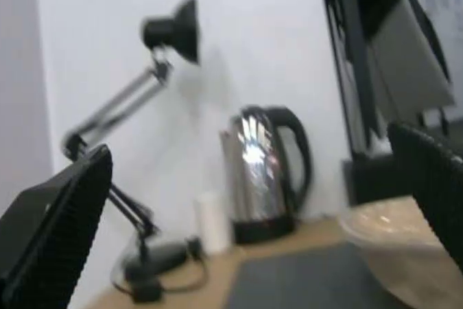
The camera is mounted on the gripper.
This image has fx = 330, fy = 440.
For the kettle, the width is 20.6 centimeters.
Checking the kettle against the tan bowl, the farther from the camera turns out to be the kettle.
